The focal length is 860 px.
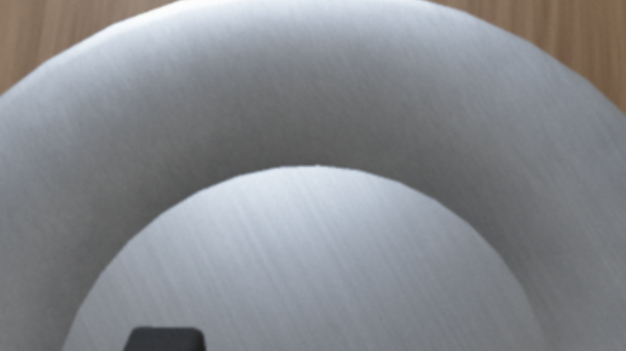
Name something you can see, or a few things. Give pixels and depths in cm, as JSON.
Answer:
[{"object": "plate", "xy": [324, 263], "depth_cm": 20.1}]

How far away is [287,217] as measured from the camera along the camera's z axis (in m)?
0.205

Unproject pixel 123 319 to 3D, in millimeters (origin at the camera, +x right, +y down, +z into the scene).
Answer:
(-43, 33, 199)

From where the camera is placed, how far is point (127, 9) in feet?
0.757

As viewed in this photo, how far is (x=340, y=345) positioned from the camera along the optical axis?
0.194 m

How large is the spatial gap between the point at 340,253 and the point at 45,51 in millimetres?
92

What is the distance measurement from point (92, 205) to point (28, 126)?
0.075 feet

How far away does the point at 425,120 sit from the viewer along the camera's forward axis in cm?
20.4

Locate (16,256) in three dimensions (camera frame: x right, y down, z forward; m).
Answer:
(-0.066, 0.018, 0.199)

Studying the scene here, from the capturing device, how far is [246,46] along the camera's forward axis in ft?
0.690

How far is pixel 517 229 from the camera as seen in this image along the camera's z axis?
0.647ft

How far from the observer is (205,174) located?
209 mm

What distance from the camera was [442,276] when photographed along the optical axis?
0.197 metres
